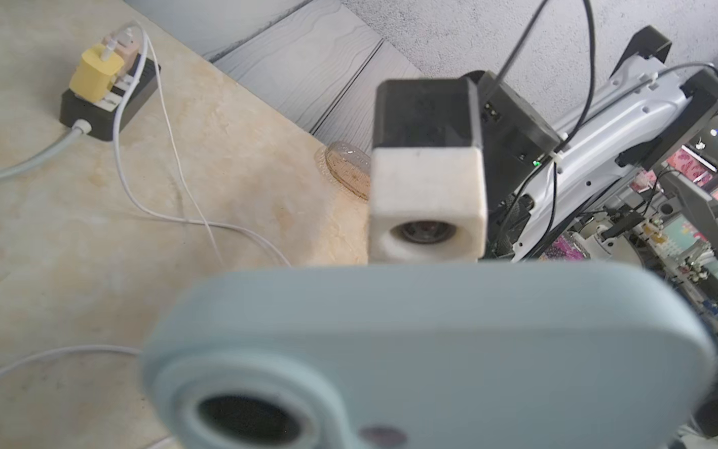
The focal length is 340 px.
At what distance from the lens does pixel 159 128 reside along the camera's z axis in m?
0.474

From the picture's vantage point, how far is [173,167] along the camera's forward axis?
0.447 meters

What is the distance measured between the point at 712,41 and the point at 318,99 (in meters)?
0.781

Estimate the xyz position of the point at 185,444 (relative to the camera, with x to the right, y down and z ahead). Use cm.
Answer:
(-2.7, 3.3, 5.7)

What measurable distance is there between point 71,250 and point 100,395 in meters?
0.127

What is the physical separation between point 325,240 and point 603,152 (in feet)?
1.184

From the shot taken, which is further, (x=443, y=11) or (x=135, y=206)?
(x=443, y=11)

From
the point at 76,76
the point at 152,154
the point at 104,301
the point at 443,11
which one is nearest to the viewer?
the point at 104,301

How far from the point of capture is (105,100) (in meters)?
0.405

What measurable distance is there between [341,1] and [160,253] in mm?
524

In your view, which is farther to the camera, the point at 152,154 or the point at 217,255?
the point at 152,154

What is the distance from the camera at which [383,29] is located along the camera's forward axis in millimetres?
671

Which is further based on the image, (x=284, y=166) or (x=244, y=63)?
(x=244, y=63)

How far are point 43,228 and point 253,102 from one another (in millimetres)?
383

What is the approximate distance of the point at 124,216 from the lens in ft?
1.229

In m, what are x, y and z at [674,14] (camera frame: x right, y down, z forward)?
(0.584, -0.366, 0.576)

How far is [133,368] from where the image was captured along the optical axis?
0.296m

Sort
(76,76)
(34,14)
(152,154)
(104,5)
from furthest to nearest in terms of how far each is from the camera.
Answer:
(104,5) > (34,14) > (152,154) > (76,76)

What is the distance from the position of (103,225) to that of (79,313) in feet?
0.294

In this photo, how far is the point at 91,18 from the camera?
542 millimetres

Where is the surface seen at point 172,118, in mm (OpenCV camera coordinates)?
(-249, -134, 499)

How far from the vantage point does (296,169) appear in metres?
0.581

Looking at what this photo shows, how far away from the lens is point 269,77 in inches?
27.63
